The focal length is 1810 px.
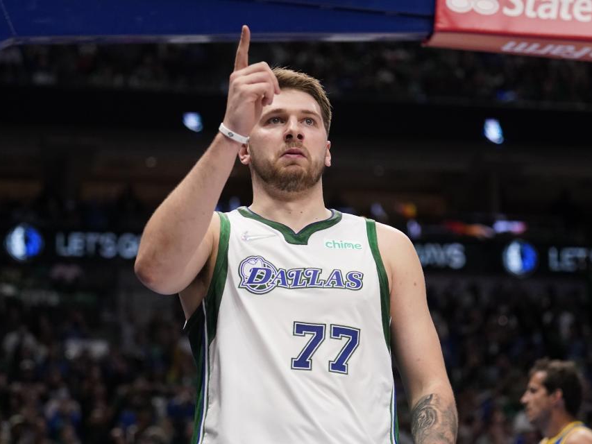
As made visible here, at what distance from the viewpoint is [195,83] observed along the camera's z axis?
134 feet

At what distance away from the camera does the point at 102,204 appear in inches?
1578

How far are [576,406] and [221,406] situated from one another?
6.93 meters

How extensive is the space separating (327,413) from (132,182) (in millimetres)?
48589

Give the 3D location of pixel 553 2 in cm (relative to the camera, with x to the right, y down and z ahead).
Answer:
(115, -98, 813)

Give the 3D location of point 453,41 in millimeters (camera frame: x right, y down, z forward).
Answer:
(716, -822, 8246)

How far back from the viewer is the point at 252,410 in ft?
17.1

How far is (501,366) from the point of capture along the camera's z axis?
3095 cm

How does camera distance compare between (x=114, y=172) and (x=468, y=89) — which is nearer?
(x=468, y=89)

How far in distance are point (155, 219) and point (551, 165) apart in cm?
4457

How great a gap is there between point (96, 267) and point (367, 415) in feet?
108

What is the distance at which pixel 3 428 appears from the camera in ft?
72.3

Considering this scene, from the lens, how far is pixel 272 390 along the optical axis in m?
5.22

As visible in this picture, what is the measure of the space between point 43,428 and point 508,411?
26.7ft

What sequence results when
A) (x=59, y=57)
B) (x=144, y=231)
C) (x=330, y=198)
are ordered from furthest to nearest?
1. (x=330, y=198)
2. (x=59, y=57)
3. (x=144, y=231)

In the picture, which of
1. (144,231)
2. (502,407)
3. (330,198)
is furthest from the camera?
(330,198)

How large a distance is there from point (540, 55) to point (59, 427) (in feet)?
51.5

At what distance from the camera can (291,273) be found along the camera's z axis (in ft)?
18.2

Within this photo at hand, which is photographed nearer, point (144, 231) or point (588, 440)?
point (144, 231)

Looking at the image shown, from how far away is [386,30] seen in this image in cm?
799

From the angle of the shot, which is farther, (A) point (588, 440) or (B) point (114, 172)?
(B) point (114, 172)

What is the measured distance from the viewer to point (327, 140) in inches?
237

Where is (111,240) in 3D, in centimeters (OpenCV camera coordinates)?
(-385, 38, 3784)
